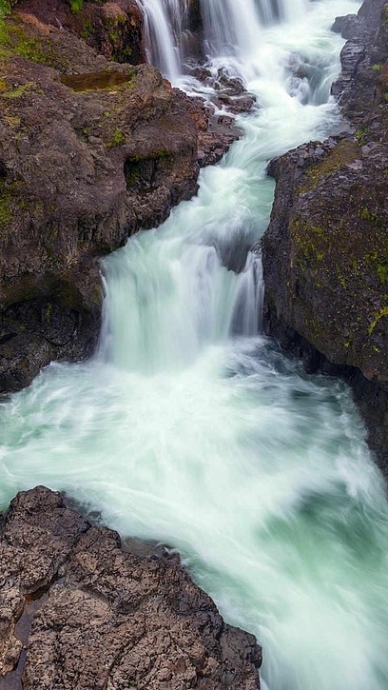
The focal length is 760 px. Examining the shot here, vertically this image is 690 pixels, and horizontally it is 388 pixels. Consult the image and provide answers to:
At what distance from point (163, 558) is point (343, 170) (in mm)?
8030

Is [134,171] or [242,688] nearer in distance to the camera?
[242,688]

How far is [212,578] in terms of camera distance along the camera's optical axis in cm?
1179

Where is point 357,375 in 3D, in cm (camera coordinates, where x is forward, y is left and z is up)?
(1482, -321, -60)

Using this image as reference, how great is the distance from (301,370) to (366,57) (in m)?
10.5

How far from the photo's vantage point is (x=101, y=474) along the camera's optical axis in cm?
1349

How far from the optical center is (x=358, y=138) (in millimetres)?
15874

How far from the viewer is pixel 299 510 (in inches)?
515

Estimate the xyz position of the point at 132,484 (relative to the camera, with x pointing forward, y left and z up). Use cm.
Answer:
(1329, 107, -246)

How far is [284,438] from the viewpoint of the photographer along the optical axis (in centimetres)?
1427

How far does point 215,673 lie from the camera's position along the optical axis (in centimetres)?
990

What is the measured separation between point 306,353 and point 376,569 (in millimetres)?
4827

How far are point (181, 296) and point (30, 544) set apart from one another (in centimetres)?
706

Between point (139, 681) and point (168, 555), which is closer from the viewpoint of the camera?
point (139, 681)

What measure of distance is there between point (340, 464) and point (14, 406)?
6410mm

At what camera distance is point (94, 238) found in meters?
16.0

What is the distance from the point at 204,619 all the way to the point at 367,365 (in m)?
5.39

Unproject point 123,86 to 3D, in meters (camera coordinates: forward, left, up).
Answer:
(18.18, 1.70, 6.23)

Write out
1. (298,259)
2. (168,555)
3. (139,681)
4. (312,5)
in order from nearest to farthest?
(139,681), (168,555), (298,259), (312,5)

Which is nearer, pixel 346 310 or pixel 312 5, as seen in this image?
pixel 346 310

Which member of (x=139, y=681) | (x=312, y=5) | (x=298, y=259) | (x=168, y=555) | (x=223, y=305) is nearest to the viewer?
(x=139, y=681)

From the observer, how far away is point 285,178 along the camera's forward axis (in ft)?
52.9

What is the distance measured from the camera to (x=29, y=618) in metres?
10.4
